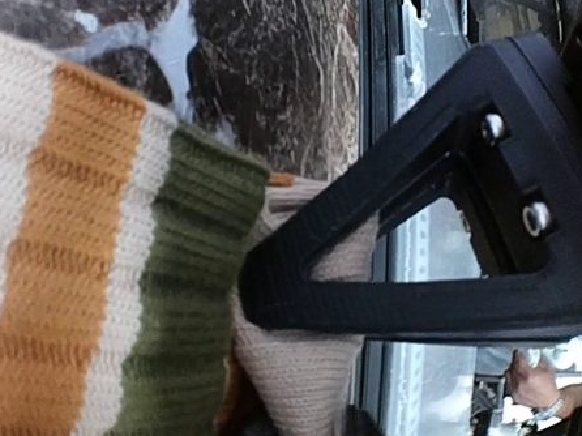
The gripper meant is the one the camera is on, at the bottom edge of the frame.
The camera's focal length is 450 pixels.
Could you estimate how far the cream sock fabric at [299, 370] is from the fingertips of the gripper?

Approx. 0.016 meters

